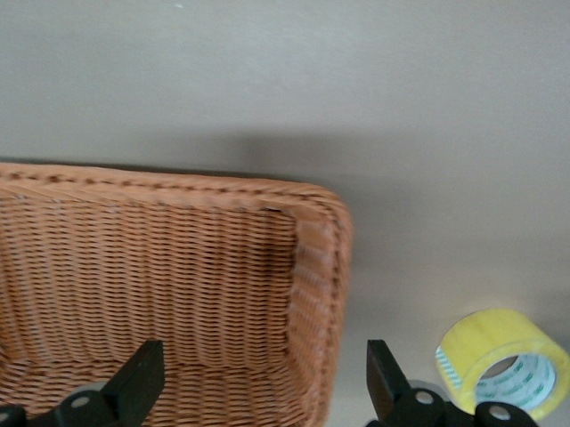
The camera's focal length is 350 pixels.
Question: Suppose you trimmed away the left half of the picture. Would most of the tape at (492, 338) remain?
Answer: yes

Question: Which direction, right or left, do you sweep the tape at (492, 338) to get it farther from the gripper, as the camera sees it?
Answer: right

